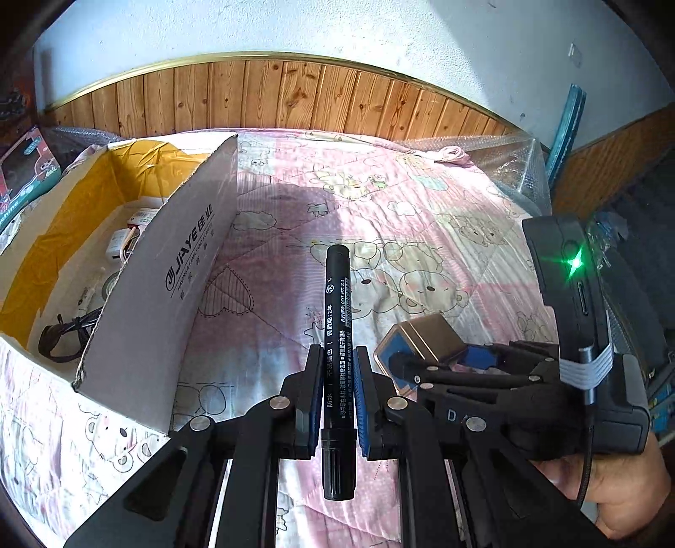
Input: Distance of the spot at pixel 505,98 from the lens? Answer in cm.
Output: 54.4 cm.
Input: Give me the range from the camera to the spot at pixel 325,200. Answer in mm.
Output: 402 mm.
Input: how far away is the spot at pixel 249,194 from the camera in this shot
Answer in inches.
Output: 15.0 in.
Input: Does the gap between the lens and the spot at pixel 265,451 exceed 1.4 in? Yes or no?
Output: Yes.
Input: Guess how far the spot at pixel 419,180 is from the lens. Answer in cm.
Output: 54.6 cm.
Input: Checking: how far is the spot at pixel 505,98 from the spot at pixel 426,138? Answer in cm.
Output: 34.8 cm.
